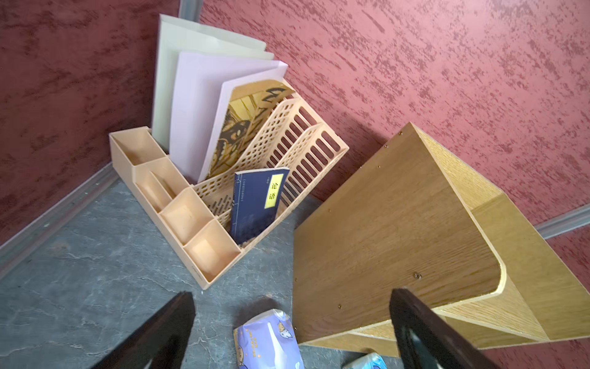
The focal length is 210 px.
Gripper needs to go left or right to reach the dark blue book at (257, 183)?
left

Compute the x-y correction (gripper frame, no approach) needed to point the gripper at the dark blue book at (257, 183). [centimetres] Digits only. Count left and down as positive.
[7.7, 11.5]

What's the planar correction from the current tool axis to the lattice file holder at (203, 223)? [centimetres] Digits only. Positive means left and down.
[18.7, 18.1]

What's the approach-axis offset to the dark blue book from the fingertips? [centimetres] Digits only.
33.5

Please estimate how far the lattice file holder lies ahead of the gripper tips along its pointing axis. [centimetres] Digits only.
29.1

